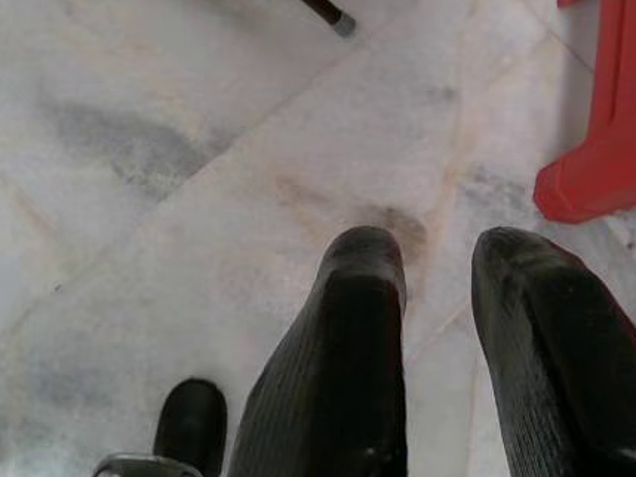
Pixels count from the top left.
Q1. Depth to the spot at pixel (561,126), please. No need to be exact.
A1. 0.75 meters.

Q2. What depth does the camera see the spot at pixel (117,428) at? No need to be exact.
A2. 0.66 meters.

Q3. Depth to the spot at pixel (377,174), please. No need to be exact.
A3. 0.72 meters.

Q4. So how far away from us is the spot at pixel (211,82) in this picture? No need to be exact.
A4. 0.72 meters.

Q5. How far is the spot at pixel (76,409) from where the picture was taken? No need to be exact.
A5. 0.66 meters.

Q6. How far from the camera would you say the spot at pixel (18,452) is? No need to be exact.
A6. 0.65 meters.

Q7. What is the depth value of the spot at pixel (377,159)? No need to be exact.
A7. 0.72 meters.

